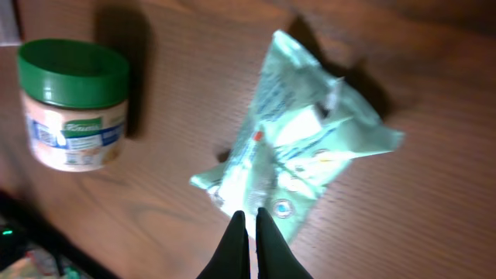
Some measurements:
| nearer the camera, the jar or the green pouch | the green pouch |
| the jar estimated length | 9.9 centimeters |
